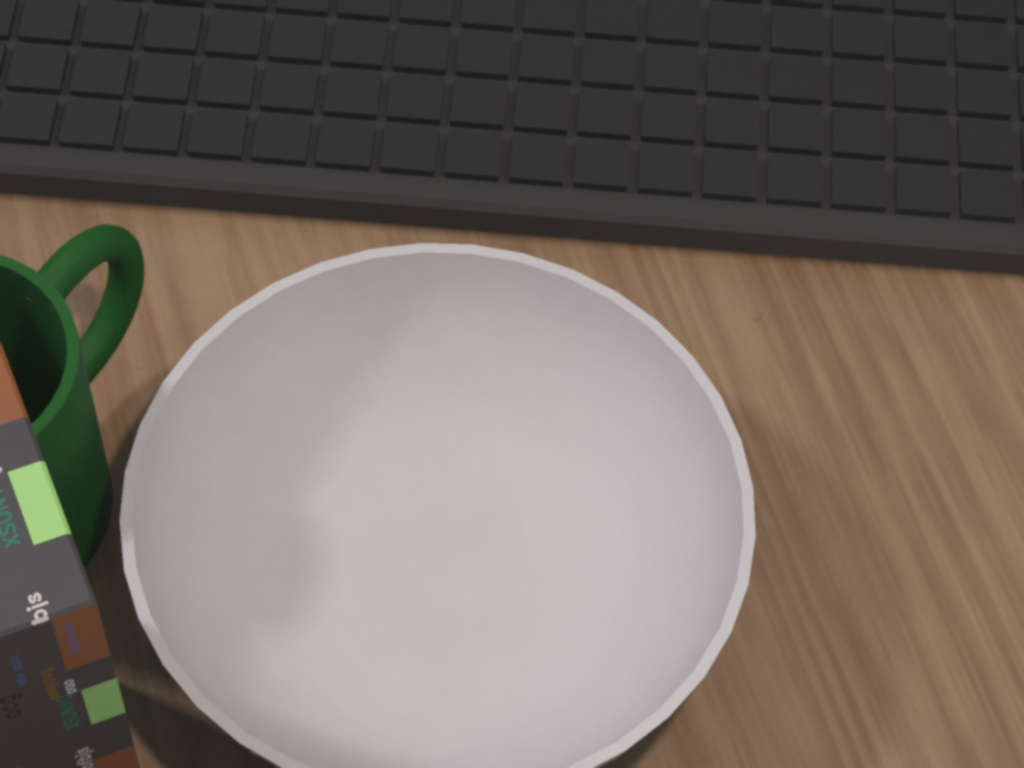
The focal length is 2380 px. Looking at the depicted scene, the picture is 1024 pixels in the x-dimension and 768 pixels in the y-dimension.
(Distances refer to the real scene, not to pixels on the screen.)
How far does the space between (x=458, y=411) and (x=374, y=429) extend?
24 mm

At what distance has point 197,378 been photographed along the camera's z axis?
632mm

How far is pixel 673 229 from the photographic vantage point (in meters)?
0.699

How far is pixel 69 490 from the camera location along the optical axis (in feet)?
2.010

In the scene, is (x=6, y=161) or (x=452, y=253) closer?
(x=452, y=253)

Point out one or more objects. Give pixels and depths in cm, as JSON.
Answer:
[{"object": "mug", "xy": [42, 364], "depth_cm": 64.2}]

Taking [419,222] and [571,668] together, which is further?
[419,222]

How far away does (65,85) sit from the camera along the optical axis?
71.5cm

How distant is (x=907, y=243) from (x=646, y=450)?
0.110 meters

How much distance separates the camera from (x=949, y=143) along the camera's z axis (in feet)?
2.344

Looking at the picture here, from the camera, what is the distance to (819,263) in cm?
70.7

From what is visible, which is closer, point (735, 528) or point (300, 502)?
point (735, 528)

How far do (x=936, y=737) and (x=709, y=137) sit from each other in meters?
0.192

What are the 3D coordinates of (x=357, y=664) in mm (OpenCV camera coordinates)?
(-41, 74, 630)

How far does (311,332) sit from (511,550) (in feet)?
0.266

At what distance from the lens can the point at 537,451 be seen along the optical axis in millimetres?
663

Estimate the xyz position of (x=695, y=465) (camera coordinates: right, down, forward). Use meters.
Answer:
(0.049, 0.022, 0.636)

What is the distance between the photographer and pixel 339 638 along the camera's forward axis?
63.4 centimetres
